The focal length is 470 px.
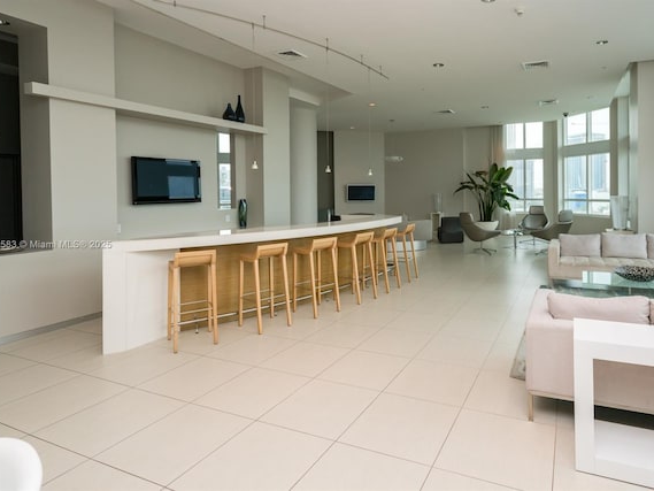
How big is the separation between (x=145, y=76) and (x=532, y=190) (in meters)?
12.1

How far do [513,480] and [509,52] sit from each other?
20.1 ft

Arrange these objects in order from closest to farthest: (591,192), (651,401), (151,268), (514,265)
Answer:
(651,401)
(151,268)
(514,265)
(591,192)

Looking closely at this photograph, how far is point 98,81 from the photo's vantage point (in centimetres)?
511

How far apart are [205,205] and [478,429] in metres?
5.32

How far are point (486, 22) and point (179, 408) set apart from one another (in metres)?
5.21

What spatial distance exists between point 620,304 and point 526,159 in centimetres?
1287

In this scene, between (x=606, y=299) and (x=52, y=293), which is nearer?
(x=606, y=299)

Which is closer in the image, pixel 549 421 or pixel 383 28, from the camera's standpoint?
pixel 549 421

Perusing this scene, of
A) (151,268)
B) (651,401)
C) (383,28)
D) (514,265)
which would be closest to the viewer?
(651,401)

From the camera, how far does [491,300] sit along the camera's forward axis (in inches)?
236

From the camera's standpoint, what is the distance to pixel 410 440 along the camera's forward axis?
8.44ft

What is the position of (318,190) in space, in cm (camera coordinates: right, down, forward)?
(-26, -177, 1499)

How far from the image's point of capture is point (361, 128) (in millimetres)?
14028

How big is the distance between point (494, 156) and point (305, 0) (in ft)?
35.6

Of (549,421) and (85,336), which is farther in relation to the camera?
(85,336)

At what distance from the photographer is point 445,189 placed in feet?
49.0

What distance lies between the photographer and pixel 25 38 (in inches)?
191

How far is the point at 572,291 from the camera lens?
19.4 feet

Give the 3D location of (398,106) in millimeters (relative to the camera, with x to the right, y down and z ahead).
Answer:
(1628, -3175, 10647)

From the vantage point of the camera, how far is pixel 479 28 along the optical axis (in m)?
5.62

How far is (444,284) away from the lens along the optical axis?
712cm

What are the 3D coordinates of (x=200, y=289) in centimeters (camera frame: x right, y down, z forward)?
(-130, 45, 483)
